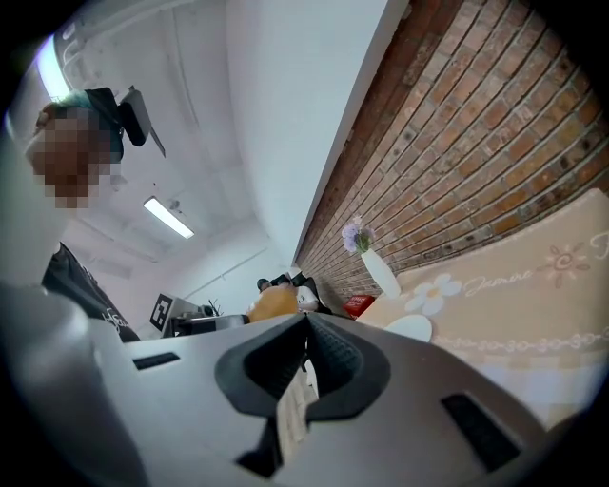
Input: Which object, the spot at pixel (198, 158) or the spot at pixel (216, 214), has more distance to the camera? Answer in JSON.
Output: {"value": "spot at pixel (216, 214)"}
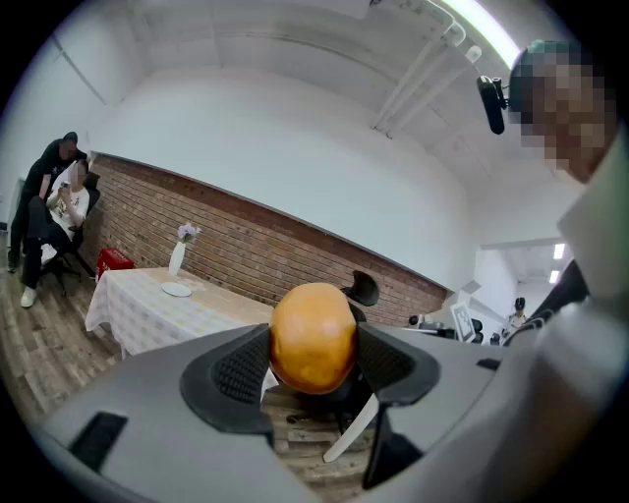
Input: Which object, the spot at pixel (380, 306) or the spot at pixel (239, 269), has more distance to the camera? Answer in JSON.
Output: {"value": "spot at pixel (380, 306)"}
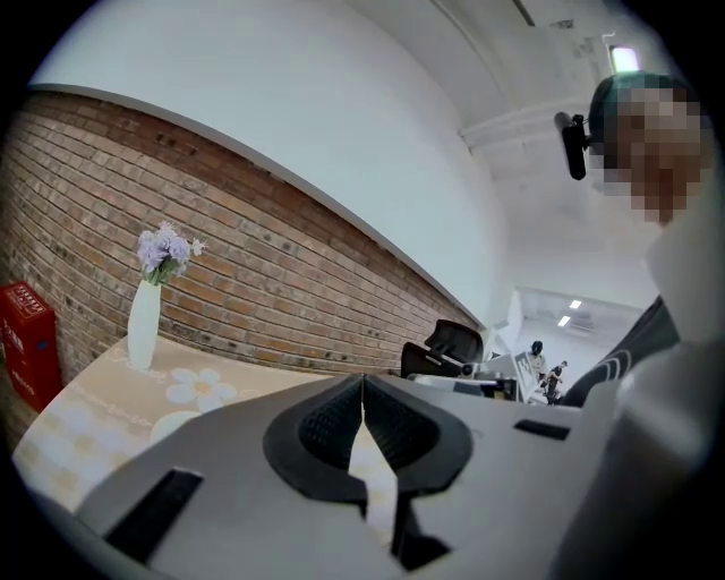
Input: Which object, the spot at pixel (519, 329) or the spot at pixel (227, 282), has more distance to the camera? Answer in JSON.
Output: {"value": "spot at pixel (519, 329)"}
